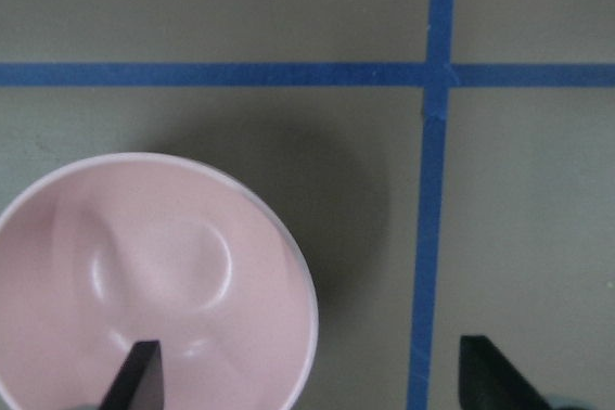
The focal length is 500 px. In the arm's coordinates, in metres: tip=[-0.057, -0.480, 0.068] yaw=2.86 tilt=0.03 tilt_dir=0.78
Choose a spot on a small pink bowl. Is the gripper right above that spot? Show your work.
Small pink bowl: pixel (124, 248)
Going straight down, the gripper lands at: (304, 324)
Gap right in the picture ≈ -0.079 m
Gap up in the picture ≈ 0.015 m
Picture right, in the arm's axes = (cos(yaw), sin(yaw)) = (cos(2.86), sin(2.86)) = (-0.961, 0.278)
Picture up, in the arm's axes = (-sin(yaw), cos(yaw)) = (-0.278, -0.961)
Move = gap right × picture right + gap up × picture up = -0.079 × (-0.961, 0.278) + 0.015 × (-0.278, -0.961) = (0.072, -0.036) m
Goal = tip + move = (-0.057, -0.480) + (0.072, -0.036) = (0.015, -0.516) m
Distance to move = √(0.072² + (-0.036)²) = 0.080 m
Lined up (within 0.02 m)? 0.080 ≥ 0.02, so no
